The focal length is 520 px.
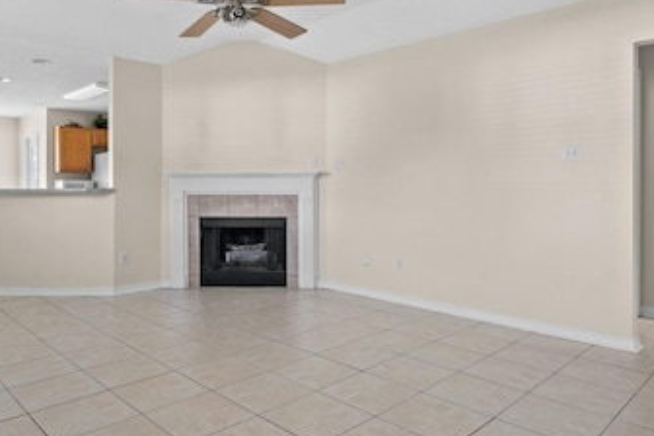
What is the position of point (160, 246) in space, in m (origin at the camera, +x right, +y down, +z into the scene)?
(-1.87, 0.30, 5.75)

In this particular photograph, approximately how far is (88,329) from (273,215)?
90.4 inches

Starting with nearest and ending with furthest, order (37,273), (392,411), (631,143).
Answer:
(392,411) → (631,143) → (37,273)

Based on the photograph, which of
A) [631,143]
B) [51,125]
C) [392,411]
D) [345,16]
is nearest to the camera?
[392,411]

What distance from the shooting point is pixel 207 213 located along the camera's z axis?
574cm

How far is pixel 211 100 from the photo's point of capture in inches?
220

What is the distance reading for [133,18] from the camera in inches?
169

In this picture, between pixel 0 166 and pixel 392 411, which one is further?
pixel 0 166

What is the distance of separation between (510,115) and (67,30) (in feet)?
13.1

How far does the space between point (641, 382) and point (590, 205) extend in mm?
1262

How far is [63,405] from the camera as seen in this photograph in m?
2.69

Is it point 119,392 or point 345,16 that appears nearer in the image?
point 119,392

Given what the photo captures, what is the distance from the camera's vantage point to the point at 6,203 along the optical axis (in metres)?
5.22

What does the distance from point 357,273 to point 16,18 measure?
3.96 metres

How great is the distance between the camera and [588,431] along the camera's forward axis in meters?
2.58

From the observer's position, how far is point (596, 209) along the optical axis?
388cm

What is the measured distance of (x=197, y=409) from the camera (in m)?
2.70

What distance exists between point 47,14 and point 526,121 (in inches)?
159

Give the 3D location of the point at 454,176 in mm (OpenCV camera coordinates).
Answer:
(1107, -383, 4664)

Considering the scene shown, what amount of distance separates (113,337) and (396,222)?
272 cm

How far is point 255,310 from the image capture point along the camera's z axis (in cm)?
476

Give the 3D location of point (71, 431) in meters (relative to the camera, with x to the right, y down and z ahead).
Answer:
(-1.20, 0.98, 2.43)
